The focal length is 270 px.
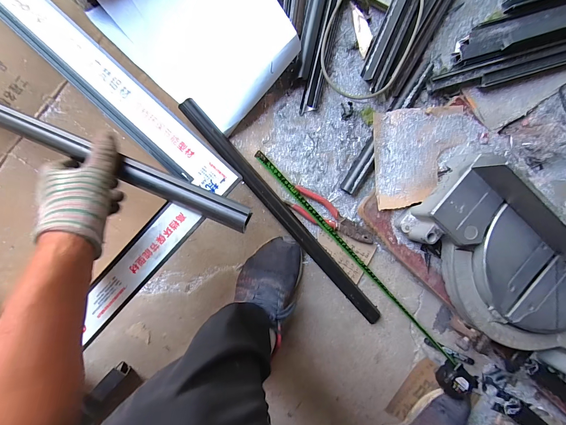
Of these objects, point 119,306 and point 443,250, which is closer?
point 119,306

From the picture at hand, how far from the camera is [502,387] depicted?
2.062 feet

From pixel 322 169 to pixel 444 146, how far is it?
244 mm

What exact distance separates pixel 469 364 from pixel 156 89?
0.873 metres

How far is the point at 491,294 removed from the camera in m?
0.487

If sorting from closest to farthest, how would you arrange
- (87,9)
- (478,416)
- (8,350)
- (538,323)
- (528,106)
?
(8,350)
(87,9)
(538,323)
(528,106)
(478,416)

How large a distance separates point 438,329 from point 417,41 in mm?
605

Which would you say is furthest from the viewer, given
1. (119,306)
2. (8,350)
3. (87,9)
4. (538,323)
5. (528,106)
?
(528,106)

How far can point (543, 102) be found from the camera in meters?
0.557

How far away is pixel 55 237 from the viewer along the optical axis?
269 mm

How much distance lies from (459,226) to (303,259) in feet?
0.946

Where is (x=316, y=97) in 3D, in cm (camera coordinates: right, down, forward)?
(6.5, -22.3, 52.6)

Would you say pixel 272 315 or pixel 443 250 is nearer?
pixel 272 315

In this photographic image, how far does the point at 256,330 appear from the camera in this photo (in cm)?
41.5

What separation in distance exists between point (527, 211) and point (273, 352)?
0.501m

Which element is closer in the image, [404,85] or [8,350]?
[8,350]

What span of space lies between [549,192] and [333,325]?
0.473 meters

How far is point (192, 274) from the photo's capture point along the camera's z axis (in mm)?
550

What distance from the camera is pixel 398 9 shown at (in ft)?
1.668

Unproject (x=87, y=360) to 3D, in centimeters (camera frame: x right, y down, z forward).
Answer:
(-39.9, 30.1, 55.3)

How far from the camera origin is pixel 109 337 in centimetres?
54.6

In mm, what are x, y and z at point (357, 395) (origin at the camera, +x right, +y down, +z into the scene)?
(168, 409, 608)

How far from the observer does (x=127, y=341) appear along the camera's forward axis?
54.9 cm
